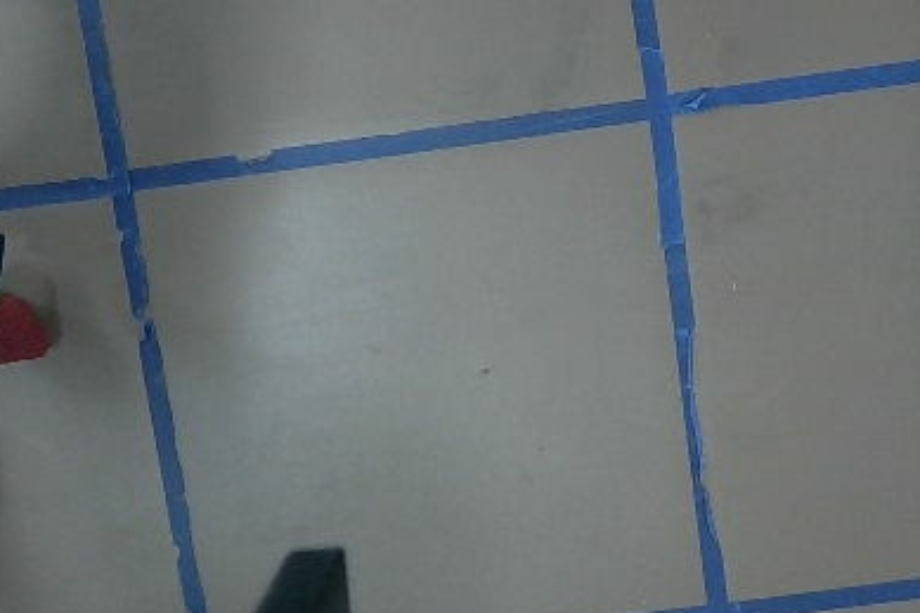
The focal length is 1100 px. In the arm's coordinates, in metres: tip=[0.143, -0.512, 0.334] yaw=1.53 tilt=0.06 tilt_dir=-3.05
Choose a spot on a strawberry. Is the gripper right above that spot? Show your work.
Strawberry: at (13, 334)
Going straight down, the gripper lands at: (634, 269)
Offset right in the picture ≈ -0.273 m
Offset up in the picture ≈ -0.020 m
Picture right, in the arm's axes = (cos(yaw), sin(yaw)) = (cos(1.53), sin(1.53)) = (0.041, 0.999)
Picture up, in the arm's axes = (-sin(yaw), cos(yaw)) = (-0.999, 0.041)
Move = offset right × picture right + offset up × picture up = -0.273 × (0.041, 0.999) + (-0.020) × (-0.999, 0.041) = (0.009, -0.274) m
Goal = tip + move = (0.143, -0.512) + (0.009, -0.274) = (0.152, -0.786) m
Distance to move = √(0.009² + (-0.274)²) = 0.274 m
Lined up (within 0.02 m)? 0.274 ≥ 0.02, so no
